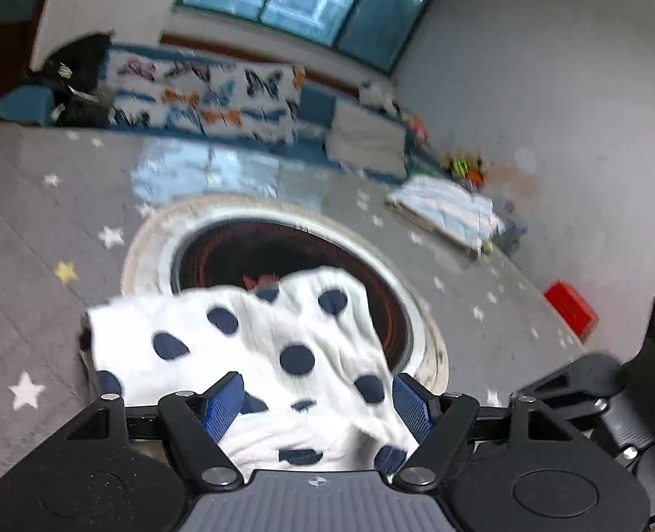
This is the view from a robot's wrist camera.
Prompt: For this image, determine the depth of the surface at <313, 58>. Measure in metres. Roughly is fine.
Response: 2.4 m.

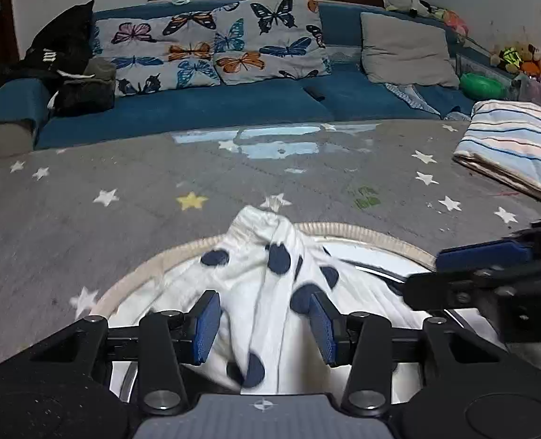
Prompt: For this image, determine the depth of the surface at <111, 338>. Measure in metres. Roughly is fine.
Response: 0.1 m.

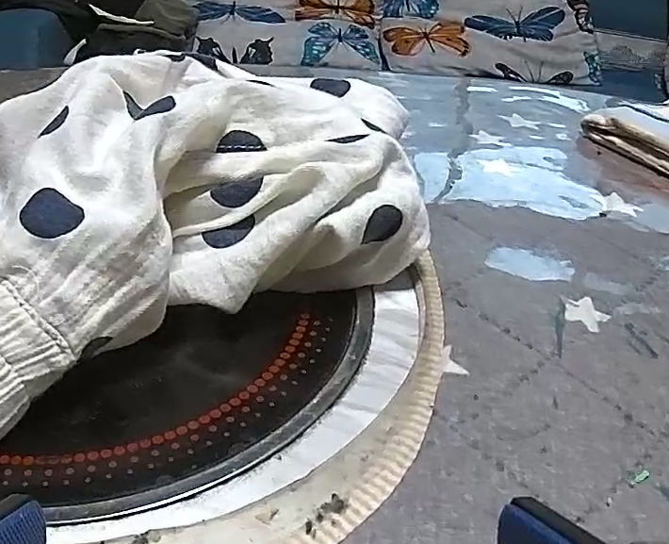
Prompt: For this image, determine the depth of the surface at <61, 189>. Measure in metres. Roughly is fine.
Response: 0.2 m.

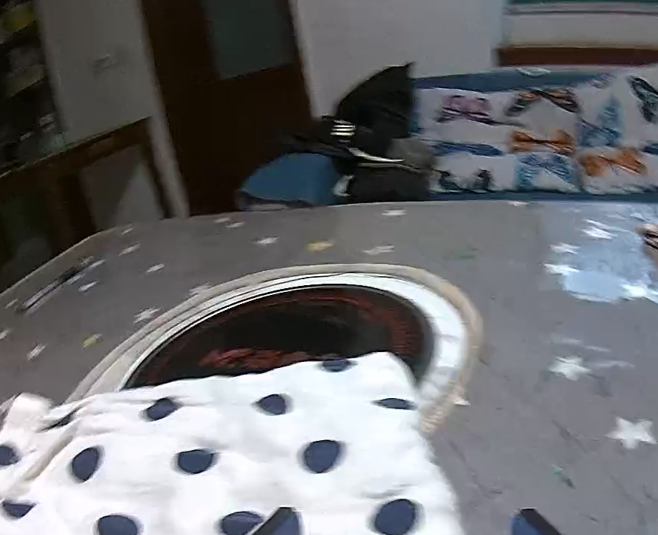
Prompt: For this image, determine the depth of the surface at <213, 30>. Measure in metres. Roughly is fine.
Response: 2.8 m.

